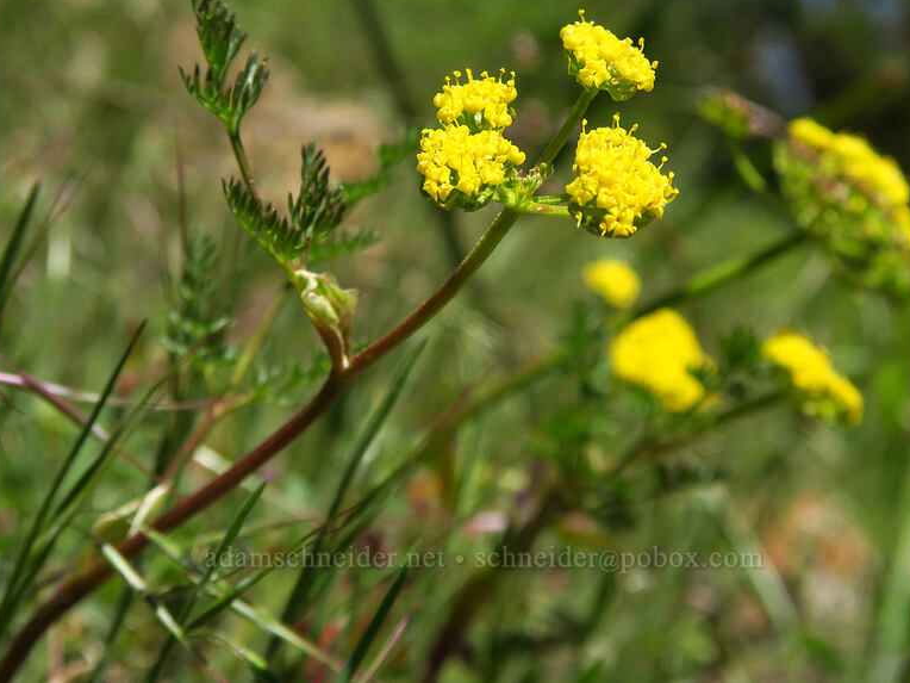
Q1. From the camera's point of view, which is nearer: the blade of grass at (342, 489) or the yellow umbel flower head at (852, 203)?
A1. the blade of grass

